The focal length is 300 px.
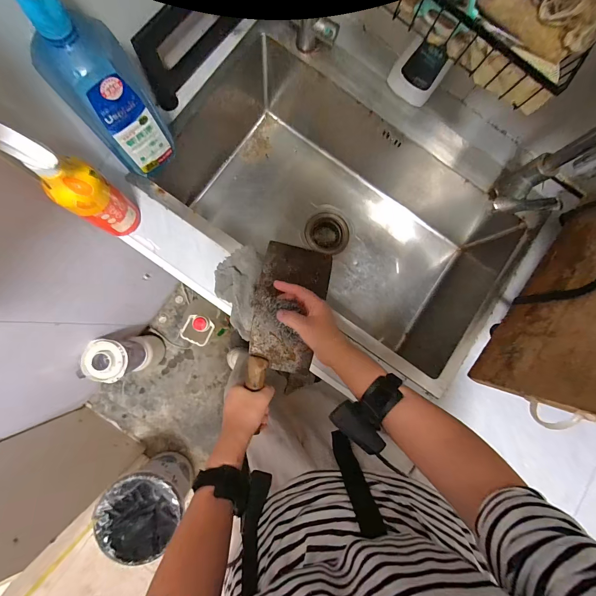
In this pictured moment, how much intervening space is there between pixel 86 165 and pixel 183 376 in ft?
3.22

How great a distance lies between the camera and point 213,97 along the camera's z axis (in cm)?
57.9

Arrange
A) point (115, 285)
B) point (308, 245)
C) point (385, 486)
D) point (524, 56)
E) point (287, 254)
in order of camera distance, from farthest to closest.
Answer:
1. point (115, 285)
2. point (308, 245)
3. point (287, 254)
4. point (385, 486)
5. point (524, 56)

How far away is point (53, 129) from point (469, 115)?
2.333 ft

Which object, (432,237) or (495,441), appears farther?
(432,237)

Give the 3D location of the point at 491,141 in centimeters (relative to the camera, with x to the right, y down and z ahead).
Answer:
(38.3, -31.1, 60.1)

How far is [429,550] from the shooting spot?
0.861 feet

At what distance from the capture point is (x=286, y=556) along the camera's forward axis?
1.129 feet

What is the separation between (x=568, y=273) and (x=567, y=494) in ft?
1.32

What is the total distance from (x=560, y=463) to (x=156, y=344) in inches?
48.16

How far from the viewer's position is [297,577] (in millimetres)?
283

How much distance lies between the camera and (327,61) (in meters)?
0.57

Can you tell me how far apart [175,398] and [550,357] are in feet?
3.93

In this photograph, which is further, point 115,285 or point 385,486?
point 115,285

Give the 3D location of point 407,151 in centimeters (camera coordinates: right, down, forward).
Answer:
(23.8, -31.9, 66.2)

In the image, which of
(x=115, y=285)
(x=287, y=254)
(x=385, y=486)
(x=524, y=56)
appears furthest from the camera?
(x=115, y=285)

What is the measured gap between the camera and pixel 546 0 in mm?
316

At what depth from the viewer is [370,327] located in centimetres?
71.4

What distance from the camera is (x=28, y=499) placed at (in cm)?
81.2

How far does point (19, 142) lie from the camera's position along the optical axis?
30.3 cm

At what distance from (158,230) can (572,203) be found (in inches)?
29.51

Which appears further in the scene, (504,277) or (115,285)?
(115,285)

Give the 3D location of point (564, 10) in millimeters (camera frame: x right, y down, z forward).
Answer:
(266, -287, 303)
